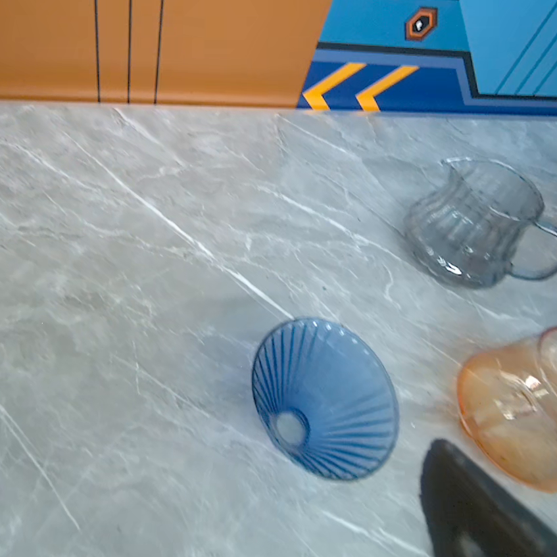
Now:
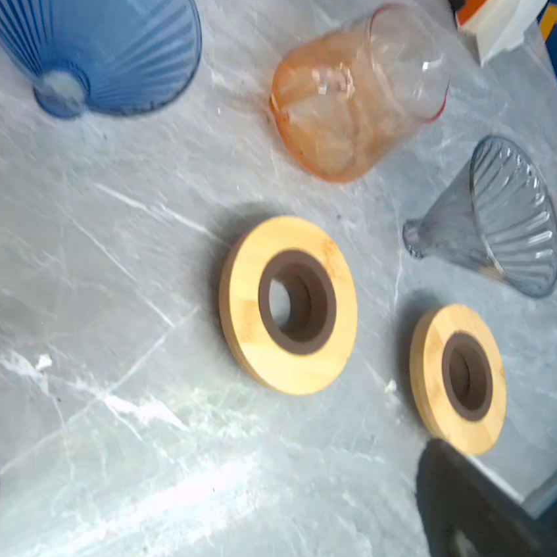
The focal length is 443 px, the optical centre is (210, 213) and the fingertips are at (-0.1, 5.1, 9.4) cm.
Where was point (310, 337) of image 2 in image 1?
out of view
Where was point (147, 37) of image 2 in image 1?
[360, 401]
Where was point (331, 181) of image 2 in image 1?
[546, 489]
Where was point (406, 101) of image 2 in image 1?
out of view
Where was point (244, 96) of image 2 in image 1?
[433, 406]
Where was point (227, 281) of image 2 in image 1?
out of view
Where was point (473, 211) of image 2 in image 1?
out of view
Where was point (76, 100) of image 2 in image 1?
[301, 438]
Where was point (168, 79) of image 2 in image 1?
[379, 442]
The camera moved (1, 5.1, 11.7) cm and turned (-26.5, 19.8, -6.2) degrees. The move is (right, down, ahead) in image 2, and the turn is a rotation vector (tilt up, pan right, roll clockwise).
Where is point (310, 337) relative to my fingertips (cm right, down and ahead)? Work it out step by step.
Match in image 1: out of view, so can't triangulate
Depth by eye ≈ 27.2 cm
Right of the camera ≈ 6.2 cm
Down from the camera ≈ 7.1 cm
From the fingertips = (right, down, depth) - fingertips = (6.2, 7.1, 27.2) - (-0.1, 5.1, 9.4) = (6.3, 2.0, 17.8) cm
Is that point where the fingertips would close? no
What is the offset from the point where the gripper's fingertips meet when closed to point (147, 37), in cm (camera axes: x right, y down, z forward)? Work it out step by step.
Match in image 1: (360, 401)
Lens distortion: small, but non-square pixels can throw off triangulation
Depth by eye ≈ 22.2 cm
Right of the camera ≈ -3.1 cm
Down from the camera ≈ -8.2 cm
From the fingertips = (right, down, depth) - fingertips = (-3.1, -8.2, 22.2) - (-0.1, 5.1, 9.4) = (-3.0, -13.3, 12.8) cm
Is that point where the fingertips would close? no
